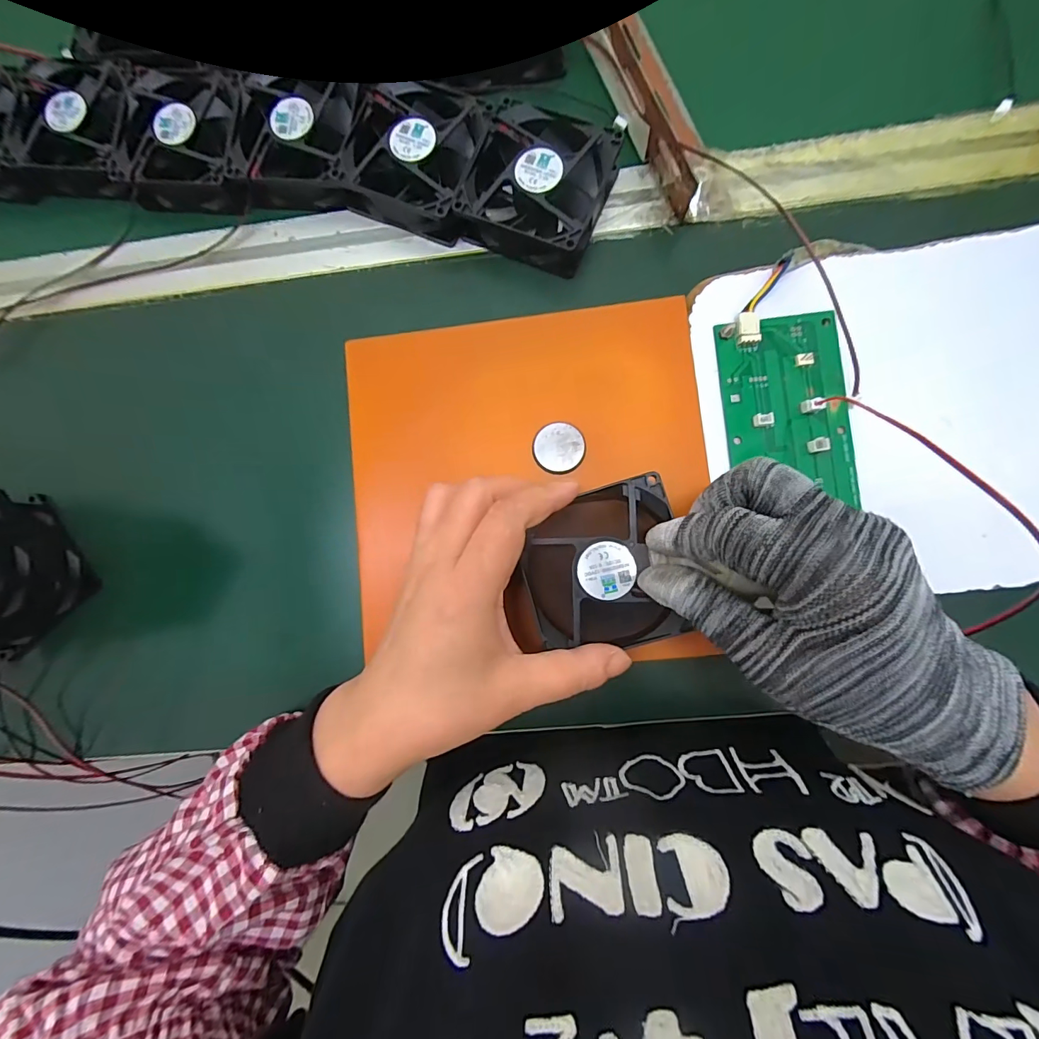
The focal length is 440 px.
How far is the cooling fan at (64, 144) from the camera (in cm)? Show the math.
Edges: (66, 60), (65, 197)
Actual size: about 9.4 cm
Size in pixels = sqrt((66 - 65)^2 + (197 - 60)^2) = 137 px
Depth = focal length * actual size / size in pixels = 440 * 9.4 / 137 = 30.2 cm
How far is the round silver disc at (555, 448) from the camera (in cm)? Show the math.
Edges: (531, 448), (586, 448)
Actual size: about 3.1 cm
Size in pixels = 586 - 531 = 55 px
Depth = focal length * actual size / size in pixels = 440 * 3.1 / 55 = 24.8 cm
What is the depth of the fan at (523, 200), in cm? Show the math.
Edges: (554, 111), (517, 261)
Actual size: about 9.5 cm
Size in pixels = sqrt((554 - 517)^2 + (261 - 111)^2) = 154 px
Depth = focal length * actual size / size in pixels = 440 * 9.5 / 154 = 27.1 cm
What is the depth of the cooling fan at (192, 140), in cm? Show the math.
Edges: (192, 69), (192, 213)
Actual size: about 9.7 cm
Size in pixels = 213 - 69 = 144 px
Depth = focal length * actual size / size in pixels = 440 * 9.7 / 144 = 29.6 cm
